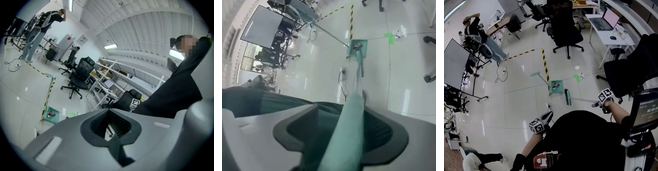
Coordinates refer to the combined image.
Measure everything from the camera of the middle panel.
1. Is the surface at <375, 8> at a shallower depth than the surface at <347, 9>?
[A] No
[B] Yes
B
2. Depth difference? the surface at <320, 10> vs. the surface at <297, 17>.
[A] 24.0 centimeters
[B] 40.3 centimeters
A
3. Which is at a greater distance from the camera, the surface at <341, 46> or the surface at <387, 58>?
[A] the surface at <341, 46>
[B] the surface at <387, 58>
A
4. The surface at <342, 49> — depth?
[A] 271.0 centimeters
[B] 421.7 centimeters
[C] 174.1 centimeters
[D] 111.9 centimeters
D
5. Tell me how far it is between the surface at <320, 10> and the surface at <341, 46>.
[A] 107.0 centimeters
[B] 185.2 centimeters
B
